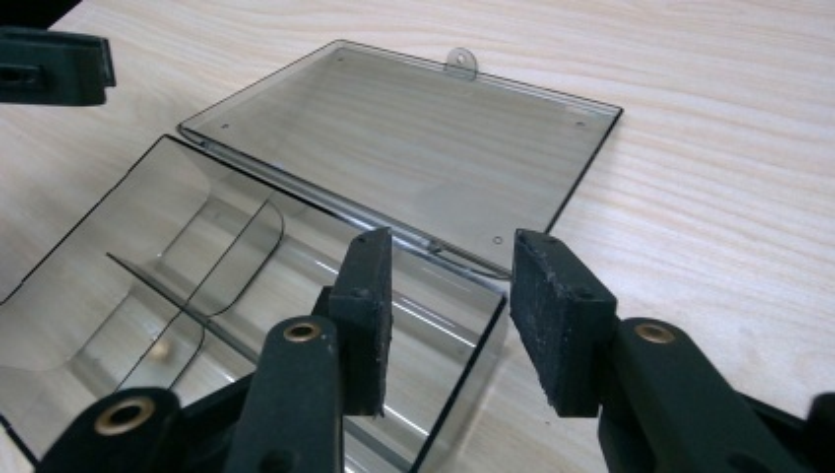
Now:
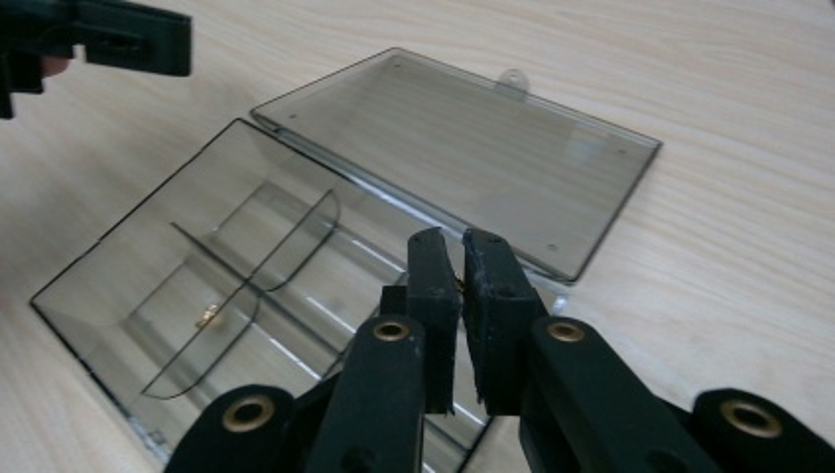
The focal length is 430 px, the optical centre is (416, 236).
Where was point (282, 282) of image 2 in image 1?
[229, 304]
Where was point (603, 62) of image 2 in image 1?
[557, 28]
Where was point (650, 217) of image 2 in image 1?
[613, 192]
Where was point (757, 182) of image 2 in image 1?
[729, 140]
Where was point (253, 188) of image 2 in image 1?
[198, 205]
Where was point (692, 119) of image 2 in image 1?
[655, 79]
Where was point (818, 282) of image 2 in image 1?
[802, 246]
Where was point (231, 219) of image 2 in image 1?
[176, 241]
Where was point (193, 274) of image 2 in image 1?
[141, 304]
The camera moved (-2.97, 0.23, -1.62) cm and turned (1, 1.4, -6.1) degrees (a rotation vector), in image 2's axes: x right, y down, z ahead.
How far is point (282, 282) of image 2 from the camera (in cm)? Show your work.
In image 1: (229, 304)
Lens distortion: small
Without the rotation = (229, 304) rotated by (-1, -1.4, 6.1) degrees = (209, 291)
Shift in x = 209 - 282 = -73 px
Pixels from centre = 209 - 416 = -207 px
Depth = (focal length × move right - pixels from centre × move ahead) / shift = (430 × (-2.97) - (-207) × (-1.62)) / (-73) = (-1277.1 - 335.34) / (-73) = -1612.44 / (-73) = 22.1 cm
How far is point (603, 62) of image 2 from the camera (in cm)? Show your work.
In image 1: (557, 28)
Lens distortion: small
Without the rotation = (557, 28) rotated by (-1, -1.4, 6.1) degrees = (565, 54)
Shift in x = 565 - 603 = -38 px
Pixels from centre = 565 - 416 = 149 px
Depth = (focal length × move right - pixels from centre × move ahead) / shift = (430 × (-2.97) - 149 × (-1.62)) / (-38) = (-1277.1 - (-241.38)) / (-38) = -1035.72 / (-38) = 27.3 cm
